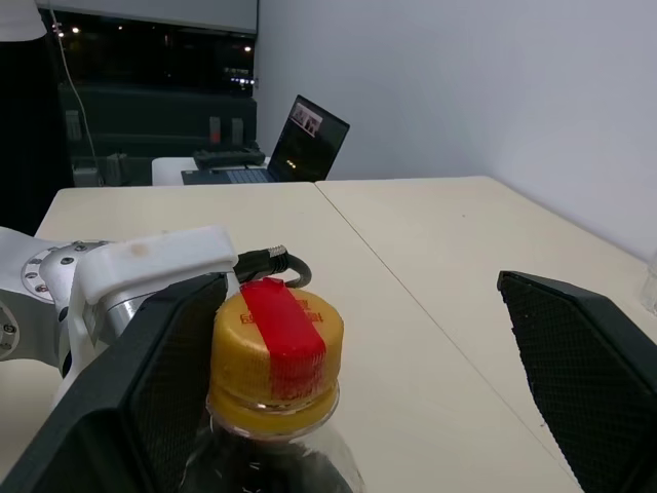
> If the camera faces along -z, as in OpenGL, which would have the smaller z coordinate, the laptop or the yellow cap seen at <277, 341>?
The laptop.
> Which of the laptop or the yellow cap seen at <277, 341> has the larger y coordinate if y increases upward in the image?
The laptop.
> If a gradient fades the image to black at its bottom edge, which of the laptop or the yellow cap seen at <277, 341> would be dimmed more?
The yellow cap.
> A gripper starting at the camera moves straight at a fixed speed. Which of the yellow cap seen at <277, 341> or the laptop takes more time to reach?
The laptop.
